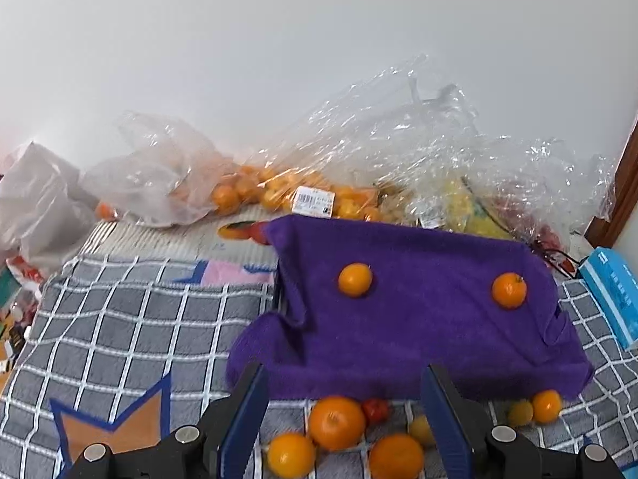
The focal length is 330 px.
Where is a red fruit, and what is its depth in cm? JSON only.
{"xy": [376, 408], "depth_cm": 24.6}
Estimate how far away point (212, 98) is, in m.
0.400
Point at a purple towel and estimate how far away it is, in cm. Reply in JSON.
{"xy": [430, 308], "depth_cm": 35.0}
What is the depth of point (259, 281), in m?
0.342
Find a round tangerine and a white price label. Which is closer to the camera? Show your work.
Round tangerine: pixel (337, 420), depth ≈ 22.3 cm
White price label: pixel (310, 201), depth ≈ 42.5 cm
Depths: 22.3 < 42.5
Closer to the camera: round tangerine
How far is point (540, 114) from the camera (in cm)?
44.3
